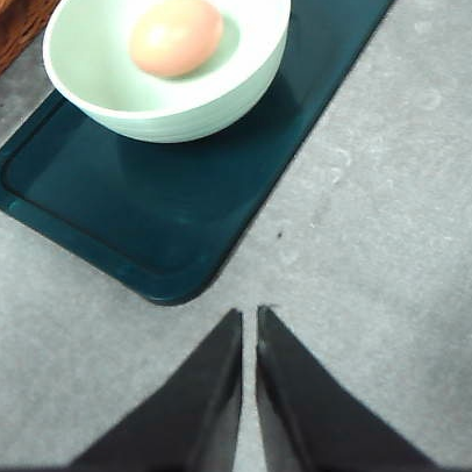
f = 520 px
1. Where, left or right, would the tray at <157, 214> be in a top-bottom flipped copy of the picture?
Left
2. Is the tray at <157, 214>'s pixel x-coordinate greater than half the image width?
No
